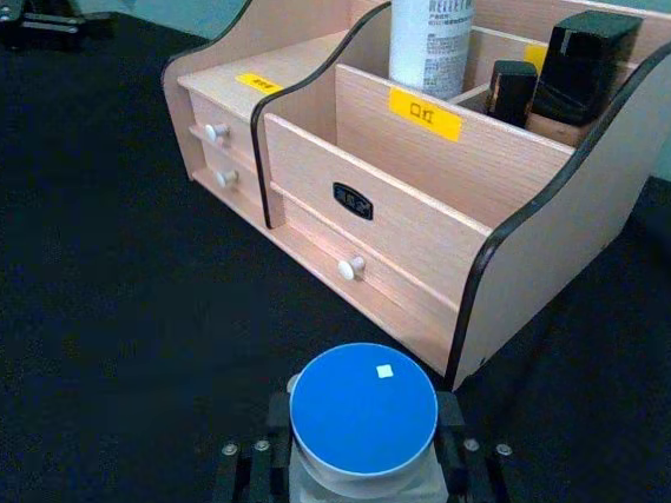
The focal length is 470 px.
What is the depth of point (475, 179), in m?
0.245
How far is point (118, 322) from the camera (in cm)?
27.6
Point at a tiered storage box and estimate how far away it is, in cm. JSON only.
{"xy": [439, 181], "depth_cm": 26.6}
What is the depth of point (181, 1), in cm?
68.4
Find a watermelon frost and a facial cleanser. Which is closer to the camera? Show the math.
Watermelon frost: pixel (362, 406), depth ≈ 14.1 cm
Facial cleanser: pixel (432, 34), depth ≈ 24.1 cm
Depths: 14.1 < 24.1
Answer: watermelon frost
